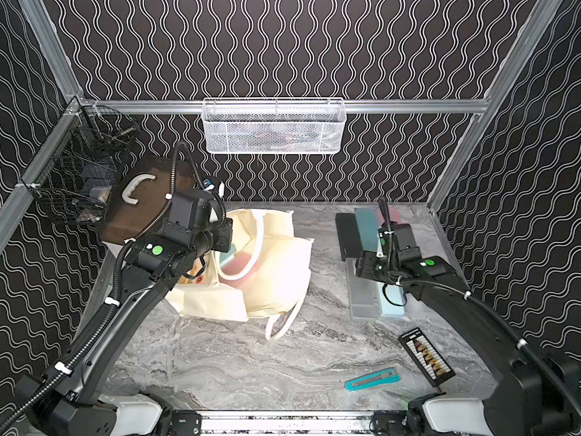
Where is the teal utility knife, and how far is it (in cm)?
(378, 377), 83.1 cm
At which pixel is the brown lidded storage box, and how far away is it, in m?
(144, 186), 1.013 m
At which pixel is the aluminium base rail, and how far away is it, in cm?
(234, 428), 76.8 cm
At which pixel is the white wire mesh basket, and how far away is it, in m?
(227, 125), 0.864 m
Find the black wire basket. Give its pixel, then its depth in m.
(78, 181), 0.947 m
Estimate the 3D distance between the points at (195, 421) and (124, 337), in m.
0.44
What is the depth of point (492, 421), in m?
0.46
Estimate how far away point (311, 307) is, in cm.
96.6
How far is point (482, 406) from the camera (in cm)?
49.6
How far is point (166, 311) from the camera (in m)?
0.95
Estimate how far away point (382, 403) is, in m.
0.80
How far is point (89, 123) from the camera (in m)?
0.97
